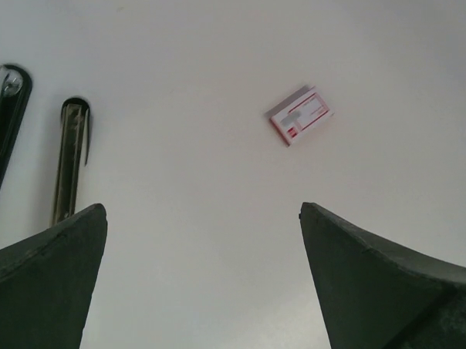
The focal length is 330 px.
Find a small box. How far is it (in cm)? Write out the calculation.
Pixel: (302, 112)
Opposite edges: (288, 98), (311, 129)
Apparent size = sqrt((311 - 288)^2 + (129 - 98)^2) = 39 px
True size ≈ 4.6 cm
Distance = focal length * true size / apparent size = 330 * 4.6 / 39 = 38.9 cm
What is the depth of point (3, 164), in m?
0.331
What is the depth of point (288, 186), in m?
0.375
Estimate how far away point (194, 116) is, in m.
0.373
